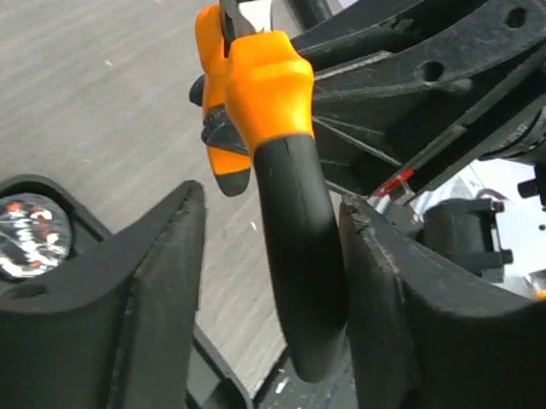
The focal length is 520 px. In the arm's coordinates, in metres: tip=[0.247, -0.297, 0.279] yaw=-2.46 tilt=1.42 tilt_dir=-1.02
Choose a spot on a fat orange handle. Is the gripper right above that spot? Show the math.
Fat orange handle: at (268, 87)
Where the gripper would land: (4, 323)
Offset right in the picture ≈ -0.022 m (measured parallel to the ground, though from here the point appears right of the landing spot)
Offset up in the picture ≈ 0.016 m
Picture right, in the arm's axes = (cos(yaw), sin(yaw)) = (cos(-2.46), sin(-2.46)) = (-0.777, -0.630)
Picture up, in the arm's axes = (-sin(yaw), cos(yaw)) = (0.630, -0.777)
Move = offset right · picture right + offset up · picture up = -0.022 · (-0.777, -0.630) + 0.016 · (0.630, -0.777) = (0.027, 0.001) m
Goal = tip + move = (0.247, -0.297) + (0.027, 0.001) = (0.274, -0.296) m
Length of the move = √(0.027² + 0.001²) = 0.027 m
Lined up (within 0.02 m)? 0.027 ≥ 0.02, so no
